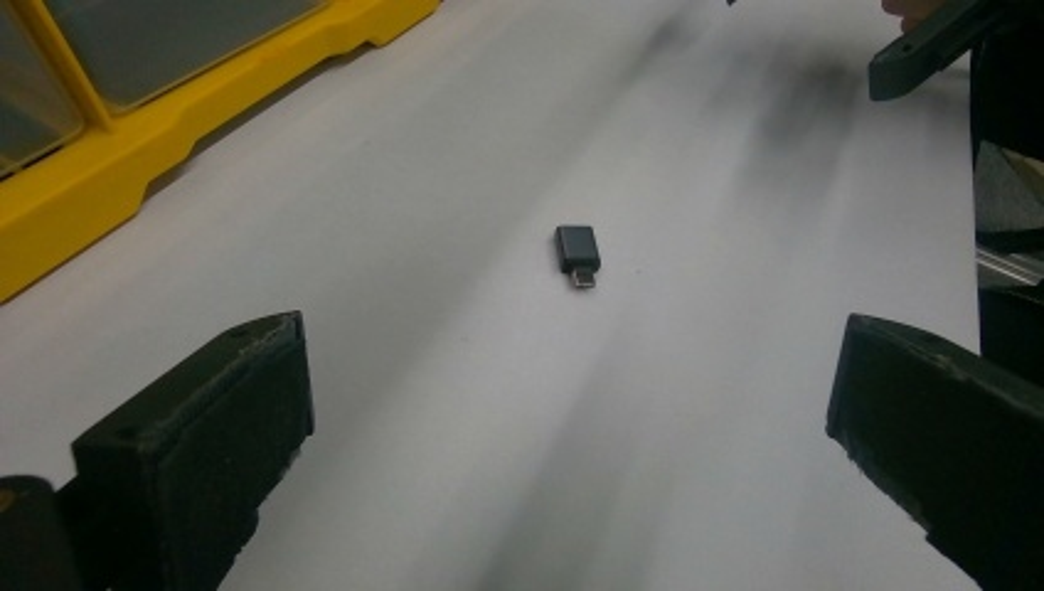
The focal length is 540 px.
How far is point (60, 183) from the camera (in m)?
0.163
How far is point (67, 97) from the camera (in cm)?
16.6
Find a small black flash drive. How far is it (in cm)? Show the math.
Position in the image: (574, 237)
Opposite edges: (560, 257), (599, 257)
Apparent size = 599 - 560 = 39 px
Actual size ≈ 1.5 cm
Distance = focal length × actual size / apparent size = 540 × 1.5 / 39 = 20.8 cm
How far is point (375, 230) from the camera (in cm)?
20.4
